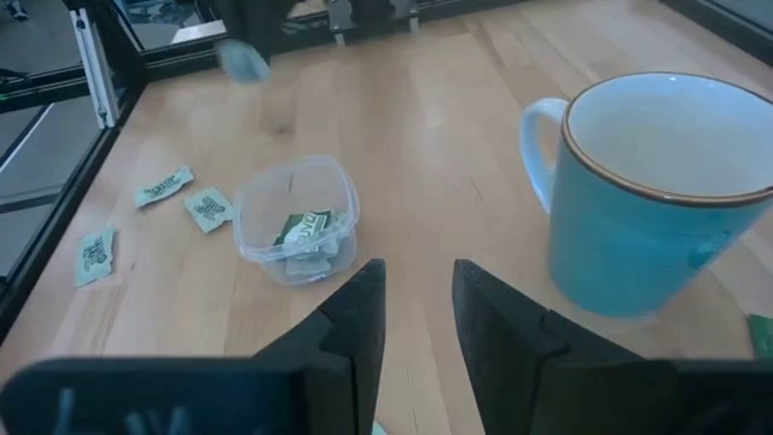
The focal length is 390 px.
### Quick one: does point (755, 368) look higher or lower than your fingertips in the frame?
Lower.

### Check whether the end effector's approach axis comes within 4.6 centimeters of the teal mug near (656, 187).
No.

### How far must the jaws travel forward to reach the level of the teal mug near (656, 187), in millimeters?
Around 56 millimeters.

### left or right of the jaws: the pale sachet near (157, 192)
Left.

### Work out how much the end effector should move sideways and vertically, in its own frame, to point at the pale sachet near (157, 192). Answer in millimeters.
Left: 242 millimeters, down: 59 millimeters.

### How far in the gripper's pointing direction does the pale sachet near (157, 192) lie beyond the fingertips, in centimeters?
Around 27.9 centimeters.

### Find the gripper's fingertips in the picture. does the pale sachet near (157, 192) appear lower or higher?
Higher.

